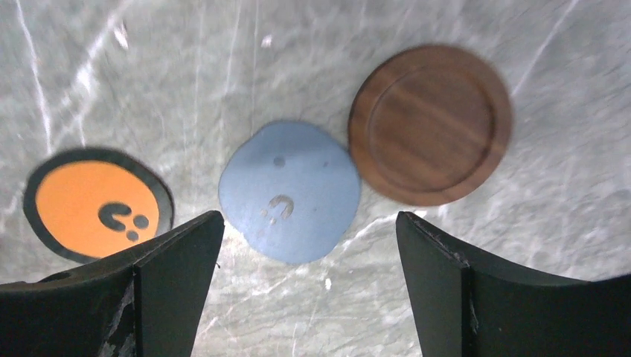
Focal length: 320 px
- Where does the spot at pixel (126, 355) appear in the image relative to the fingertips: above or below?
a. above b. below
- b
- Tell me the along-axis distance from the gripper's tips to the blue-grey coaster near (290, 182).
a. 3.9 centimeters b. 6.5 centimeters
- a
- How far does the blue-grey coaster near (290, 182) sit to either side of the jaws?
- 1.3 centimeters to the left
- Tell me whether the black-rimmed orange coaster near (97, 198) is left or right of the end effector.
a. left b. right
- a
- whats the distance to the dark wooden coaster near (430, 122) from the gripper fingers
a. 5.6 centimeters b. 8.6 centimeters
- b
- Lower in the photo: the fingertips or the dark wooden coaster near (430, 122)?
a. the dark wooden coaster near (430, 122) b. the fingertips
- b
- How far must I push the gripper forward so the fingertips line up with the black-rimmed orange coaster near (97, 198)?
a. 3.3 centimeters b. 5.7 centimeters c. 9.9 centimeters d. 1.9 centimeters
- a
